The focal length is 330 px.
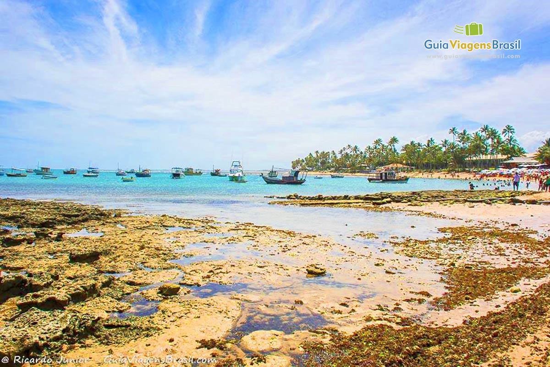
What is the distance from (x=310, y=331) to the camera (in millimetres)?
6473

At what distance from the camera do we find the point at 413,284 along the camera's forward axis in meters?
9.33

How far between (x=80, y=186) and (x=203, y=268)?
7894cm

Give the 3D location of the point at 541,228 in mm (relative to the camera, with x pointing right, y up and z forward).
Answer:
(14333, -2407, 17703)

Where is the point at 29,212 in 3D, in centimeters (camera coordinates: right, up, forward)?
(-1734, -202, 2317)

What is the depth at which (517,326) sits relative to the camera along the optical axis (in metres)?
6.05

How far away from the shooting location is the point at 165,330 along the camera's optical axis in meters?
6.42

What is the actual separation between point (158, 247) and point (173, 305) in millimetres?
6667

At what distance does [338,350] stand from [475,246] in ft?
36.8

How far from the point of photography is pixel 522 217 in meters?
21.9

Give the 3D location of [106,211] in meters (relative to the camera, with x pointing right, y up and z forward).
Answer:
(-13.45, -2.25, 26.23)

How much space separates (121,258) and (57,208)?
762 inches

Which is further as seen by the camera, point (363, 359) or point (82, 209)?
point (82, 209)

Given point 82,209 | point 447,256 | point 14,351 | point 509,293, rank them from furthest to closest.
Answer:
point 82,209
point 447,256
point 509,293
point 14,351

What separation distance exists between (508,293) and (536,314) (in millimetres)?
1633

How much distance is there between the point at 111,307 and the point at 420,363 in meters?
6.37

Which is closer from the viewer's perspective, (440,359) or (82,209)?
(440,359)

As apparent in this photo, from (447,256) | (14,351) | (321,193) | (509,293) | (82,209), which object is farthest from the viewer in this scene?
(321,193)

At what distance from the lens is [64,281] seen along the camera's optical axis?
329 inches

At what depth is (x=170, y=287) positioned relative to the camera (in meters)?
8.44

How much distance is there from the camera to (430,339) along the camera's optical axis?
5832 mm

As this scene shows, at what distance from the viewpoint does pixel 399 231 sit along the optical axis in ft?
60.8

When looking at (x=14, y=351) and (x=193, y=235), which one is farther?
(x=193, y=235)
